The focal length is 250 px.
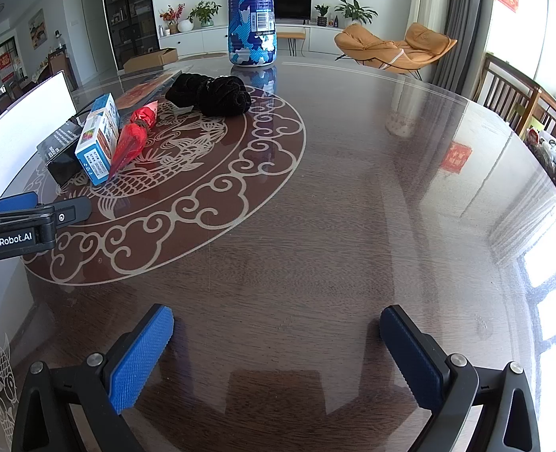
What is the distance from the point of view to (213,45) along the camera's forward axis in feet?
7.266

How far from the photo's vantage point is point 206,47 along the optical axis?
7.339 ft

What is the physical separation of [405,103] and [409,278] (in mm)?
304

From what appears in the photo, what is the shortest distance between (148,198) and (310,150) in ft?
0.462

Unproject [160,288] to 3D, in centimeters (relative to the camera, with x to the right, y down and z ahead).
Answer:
(-6.7, 3.5, 12.5)

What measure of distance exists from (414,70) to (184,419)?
6.983 feet

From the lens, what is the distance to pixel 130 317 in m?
0.113

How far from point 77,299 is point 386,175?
252mm

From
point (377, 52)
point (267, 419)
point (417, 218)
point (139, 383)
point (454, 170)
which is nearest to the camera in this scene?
point (139, 383)

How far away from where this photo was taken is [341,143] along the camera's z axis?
0.215 metres

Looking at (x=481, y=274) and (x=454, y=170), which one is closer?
(x=481, y=274)

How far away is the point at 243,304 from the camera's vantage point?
0.122m

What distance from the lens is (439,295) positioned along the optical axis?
122 millimetres

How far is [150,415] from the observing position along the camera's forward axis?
0.081 metres

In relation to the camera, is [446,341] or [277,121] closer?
[446,341]

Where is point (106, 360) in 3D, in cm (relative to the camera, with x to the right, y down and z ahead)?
(-5.9, 4.5, 5.9)

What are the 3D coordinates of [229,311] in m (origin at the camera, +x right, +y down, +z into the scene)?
(-0.025, 0.044, 0.119)

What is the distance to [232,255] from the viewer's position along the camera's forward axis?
0.459 ft

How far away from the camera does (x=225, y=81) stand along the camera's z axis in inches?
8.80

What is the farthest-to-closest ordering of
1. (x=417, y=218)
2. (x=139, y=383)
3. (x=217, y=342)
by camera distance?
(x=417, y=218) > (x=217, y=342) > (x=139, y=383)

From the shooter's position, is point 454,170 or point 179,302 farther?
point 454,170

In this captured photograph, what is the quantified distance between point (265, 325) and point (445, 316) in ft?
0.351

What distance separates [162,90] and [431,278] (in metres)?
0.417
